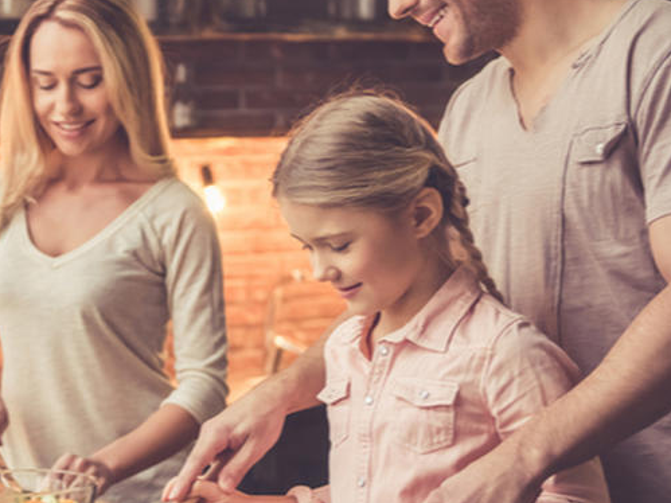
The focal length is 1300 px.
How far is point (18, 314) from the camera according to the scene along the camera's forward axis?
91.8 inches

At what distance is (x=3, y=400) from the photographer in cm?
232

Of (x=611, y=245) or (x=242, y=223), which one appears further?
(x=242, y=223)

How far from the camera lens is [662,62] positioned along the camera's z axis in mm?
1466

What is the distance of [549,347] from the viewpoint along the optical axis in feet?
4.77

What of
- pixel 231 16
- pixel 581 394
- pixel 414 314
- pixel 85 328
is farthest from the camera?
pixel 231 16

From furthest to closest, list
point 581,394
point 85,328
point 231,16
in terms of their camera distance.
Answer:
point 231,16
point 85,328
point 581,394

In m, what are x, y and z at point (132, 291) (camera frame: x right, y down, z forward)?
(-0.36, 0.07, 2.31)

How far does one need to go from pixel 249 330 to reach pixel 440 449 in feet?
10.1

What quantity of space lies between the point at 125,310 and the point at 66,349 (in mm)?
127

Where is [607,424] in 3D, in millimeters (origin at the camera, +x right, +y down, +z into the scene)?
(267, 171, 1303)

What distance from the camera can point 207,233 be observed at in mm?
2364

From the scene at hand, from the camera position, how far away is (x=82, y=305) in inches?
89.4

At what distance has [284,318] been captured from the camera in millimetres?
4479

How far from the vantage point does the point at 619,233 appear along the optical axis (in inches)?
60.0

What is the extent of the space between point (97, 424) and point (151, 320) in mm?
210

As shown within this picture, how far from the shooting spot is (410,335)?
1520mm

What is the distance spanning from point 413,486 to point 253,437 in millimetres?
204

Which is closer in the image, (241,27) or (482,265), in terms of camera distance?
(482,265)

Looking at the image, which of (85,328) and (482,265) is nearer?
(482,265)

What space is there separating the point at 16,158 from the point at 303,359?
1.01 metres

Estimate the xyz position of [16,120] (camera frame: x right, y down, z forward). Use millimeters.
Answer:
(-606, -250, 2436)

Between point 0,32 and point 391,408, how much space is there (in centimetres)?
282
